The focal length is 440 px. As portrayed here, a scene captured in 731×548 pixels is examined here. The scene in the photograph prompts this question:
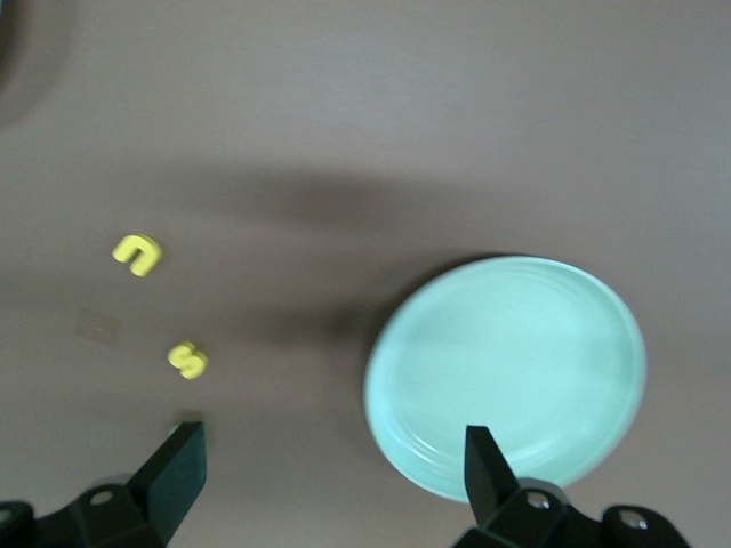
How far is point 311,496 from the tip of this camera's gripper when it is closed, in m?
0.235

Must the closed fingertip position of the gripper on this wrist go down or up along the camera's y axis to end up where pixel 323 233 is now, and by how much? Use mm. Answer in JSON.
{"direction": "up", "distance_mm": 89}

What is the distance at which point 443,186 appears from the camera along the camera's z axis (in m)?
0.295

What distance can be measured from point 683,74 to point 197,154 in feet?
1.037

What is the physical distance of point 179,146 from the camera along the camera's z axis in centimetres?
28.3

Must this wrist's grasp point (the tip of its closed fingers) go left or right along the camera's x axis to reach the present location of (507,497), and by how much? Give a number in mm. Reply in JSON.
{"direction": "right", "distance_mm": 46}

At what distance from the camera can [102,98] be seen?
27.4 cm

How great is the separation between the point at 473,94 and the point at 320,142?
102 mm

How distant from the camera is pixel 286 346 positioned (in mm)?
323

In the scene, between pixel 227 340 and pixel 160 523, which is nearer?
pixel 160 523

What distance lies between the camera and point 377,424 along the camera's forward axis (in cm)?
32.0

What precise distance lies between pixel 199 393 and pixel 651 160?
0.361 metres

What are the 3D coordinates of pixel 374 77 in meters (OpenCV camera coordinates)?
(0.003, -0.124, 0.275)

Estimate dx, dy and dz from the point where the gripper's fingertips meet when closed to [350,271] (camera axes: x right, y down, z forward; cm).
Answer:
(-0.2, -6.3, 14.5)

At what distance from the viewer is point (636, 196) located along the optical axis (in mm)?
301

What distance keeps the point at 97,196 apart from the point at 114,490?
0.240 metres

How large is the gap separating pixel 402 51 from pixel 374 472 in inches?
12.18

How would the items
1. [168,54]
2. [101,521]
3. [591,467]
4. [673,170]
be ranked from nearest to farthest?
[101,521] → [168,54] → [673,170] → [591,467]

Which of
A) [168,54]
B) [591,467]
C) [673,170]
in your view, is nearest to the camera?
[168,54]

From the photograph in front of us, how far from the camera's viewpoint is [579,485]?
36.5 centimetres

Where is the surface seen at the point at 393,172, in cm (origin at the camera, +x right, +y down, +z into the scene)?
(1.6, -6.8, 29.2)

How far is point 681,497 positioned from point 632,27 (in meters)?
0.369

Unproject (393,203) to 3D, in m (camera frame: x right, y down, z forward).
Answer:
(0.017, -0.048, 0.297)

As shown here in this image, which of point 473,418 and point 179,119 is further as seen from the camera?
point 473,418

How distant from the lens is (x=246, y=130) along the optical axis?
0.924 ft

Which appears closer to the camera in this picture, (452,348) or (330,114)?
(330,114)

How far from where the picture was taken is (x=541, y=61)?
275 mm
